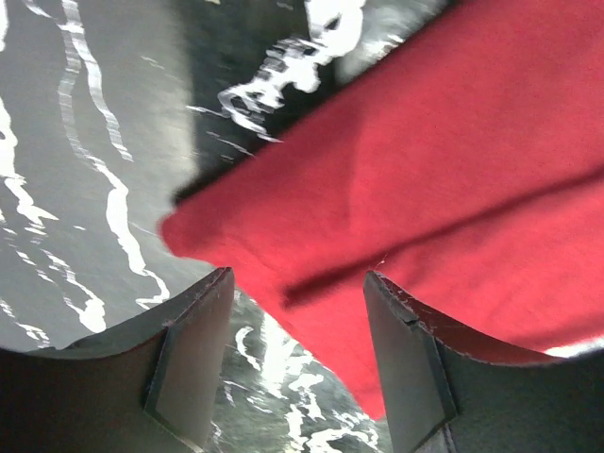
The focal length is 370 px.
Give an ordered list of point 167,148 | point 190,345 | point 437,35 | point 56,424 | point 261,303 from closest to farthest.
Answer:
point 56,424 < point 190,345 < point 437,35 < point 167,148 < point 261,303

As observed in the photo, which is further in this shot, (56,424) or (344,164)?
(344,164)

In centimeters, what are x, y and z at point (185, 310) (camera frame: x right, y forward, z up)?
(-3.1, 9.7, -2.1)

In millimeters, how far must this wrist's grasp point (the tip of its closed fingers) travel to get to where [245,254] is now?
38

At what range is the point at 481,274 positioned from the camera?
195 mm

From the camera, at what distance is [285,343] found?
22.2cm

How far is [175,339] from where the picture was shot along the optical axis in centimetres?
8.5

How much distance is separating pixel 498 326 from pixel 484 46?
6.30 inches

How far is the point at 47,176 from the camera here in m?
0.154

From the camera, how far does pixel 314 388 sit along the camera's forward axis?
25.1 cm

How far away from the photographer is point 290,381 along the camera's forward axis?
0.805 ft

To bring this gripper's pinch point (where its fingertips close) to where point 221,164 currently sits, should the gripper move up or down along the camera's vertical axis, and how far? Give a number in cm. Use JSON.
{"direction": "up", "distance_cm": 4.7}

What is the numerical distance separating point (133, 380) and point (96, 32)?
0.119 meters

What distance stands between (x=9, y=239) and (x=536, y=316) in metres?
0.285

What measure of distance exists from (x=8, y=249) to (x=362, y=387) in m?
0.214

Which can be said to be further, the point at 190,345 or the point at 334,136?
the point at 334,136

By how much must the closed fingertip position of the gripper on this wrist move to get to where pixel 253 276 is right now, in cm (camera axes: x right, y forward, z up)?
(-2.3, 3.7, -0.4)

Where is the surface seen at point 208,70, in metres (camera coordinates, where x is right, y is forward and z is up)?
(-0.035, 0.133, 0.058)

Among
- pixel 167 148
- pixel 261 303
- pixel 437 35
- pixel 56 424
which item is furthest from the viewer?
pixel 261 303

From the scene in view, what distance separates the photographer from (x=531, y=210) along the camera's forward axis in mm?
173

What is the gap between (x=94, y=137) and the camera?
145mm

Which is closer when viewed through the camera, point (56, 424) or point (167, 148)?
point (56, 424)

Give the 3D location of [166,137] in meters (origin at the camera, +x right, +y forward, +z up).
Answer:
(-0.055, 0.147, 0.037)

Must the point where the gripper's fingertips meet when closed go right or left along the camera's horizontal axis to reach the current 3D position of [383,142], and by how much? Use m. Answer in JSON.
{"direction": "right", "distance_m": 0.035}

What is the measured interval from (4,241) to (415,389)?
191mm

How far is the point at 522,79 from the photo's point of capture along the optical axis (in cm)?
13.9

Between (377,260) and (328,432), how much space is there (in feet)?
0.587
